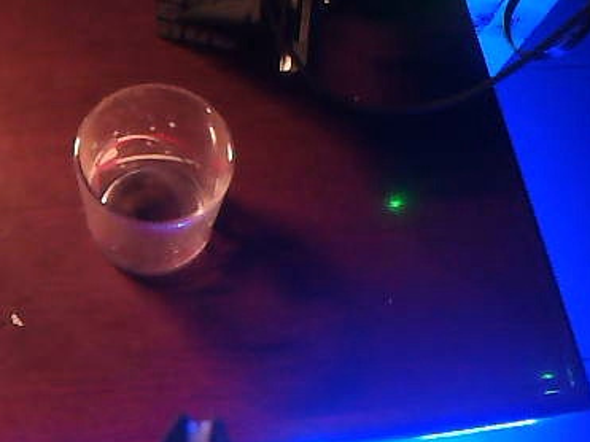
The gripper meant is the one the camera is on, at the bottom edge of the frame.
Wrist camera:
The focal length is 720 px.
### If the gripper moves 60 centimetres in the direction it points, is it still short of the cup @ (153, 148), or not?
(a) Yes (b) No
b

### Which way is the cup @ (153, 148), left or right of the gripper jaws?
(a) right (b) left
b

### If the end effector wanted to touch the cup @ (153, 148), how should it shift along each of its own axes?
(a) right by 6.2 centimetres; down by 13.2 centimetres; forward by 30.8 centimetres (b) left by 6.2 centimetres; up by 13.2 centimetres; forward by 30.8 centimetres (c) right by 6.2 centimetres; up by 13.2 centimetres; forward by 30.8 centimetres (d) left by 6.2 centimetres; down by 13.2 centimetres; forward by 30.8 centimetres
d

